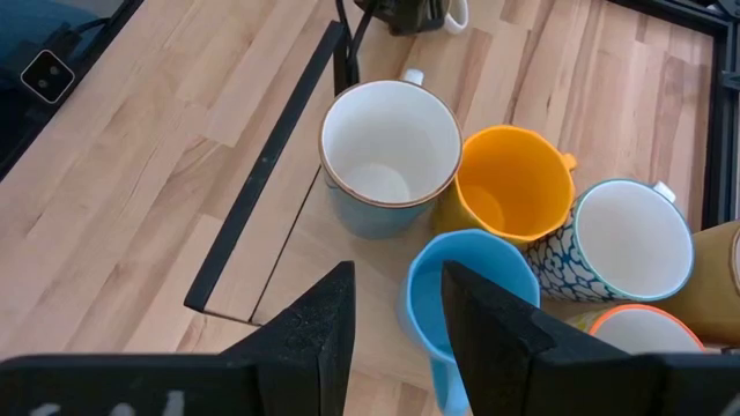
Input: Starting from the blue ceramic mug at 391,139, which way in the image do you go to reach the white-lined teal mug at 615,255: up or down?
Output: down
Input: What should the robot do to move the white-lined teal mug at 615,255 to where the orange mug at 507,198 is? Give the distances along the camera's left/right, up/down and forward/back. Use inches. No need to be exact.
Output: left by 2 / up by 2 / forward by 4
Input: Can you tell me whether moving the gripper 4 inches forward would bring its fingertips beyond the blue ceramic mug at 391,139? True or false?
Output: false
Input: For the blue ceramic mug at 391,139 to end up at the orange mug at 507,198, does it shift right or left?
Output: right
